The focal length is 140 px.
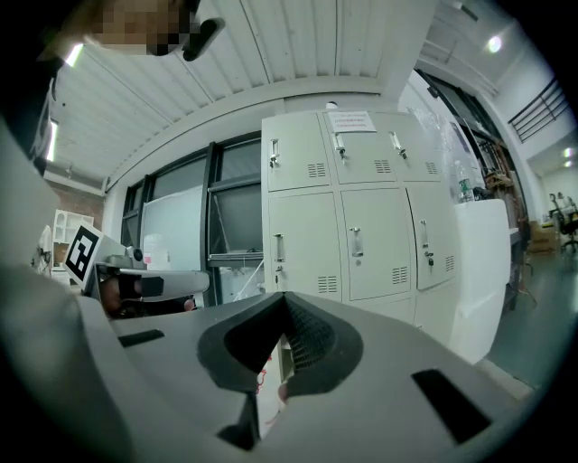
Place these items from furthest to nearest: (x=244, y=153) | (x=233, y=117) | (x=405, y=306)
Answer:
(x=244, y=153)
(x=233, y=117)
(x=405, y=306)

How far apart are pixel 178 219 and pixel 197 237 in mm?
497

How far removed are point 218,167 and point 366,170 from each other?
1830 mm

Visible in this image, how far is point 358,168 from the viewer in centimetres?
52.0

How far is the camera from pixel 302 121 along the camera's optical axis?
0.596m

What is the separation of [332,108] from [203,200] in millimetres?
1563

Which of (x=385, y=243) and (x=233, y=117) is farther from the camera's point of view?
(x=233, y=117)

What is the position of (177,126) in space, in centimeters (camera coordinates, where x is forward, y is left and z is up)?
(136.4, 158.0, 146.5)

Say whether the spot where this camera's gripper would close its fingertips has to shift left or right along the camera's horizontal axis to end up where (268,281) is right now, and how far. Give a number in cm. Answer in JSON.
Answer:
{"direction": "left", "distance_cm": 6.7}

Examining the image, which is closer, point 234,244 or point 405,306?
point 405,306

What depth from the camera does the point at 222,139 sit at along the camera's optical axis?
5.248 feet

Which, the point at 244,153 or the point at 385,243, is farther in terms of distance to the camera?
the point at 244,153

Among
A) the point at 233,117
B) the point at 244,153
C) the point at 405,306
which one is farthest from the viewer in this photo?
the point at 244,153

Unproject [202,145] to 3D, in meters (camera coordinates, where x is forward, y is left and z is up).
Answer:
(1.621, 1.229, 1.204)

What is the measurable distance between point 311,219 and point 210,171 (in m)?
1.643

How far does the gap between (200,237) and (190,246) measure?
13.15 inches

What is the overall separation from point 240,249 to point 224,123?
1.572m

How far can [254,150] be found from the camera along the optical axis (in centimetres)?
163.6

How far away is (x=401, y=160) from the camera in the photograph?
1.604ft

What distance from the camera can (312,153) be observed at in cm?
56.3

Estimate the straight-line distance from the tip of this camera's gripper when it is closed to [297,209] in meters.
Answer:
0.455

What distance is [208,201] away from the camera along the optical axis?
1.490m

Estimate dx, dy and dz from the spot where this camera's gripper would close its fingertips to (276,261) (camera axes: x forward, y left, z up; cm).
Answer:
(42.0, 3.4, -8.0)

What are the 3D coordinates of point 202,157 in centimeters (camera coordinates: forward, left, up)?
(174.8, 128.4, 106.5)

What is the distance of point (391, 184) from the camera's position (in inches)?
19.16

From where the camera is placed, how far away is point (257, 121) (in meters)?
1.408

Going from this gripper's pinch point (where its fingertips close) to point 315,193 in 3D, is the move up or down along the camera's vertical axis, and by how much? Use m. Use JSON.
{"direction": "up", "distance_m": 0.194}
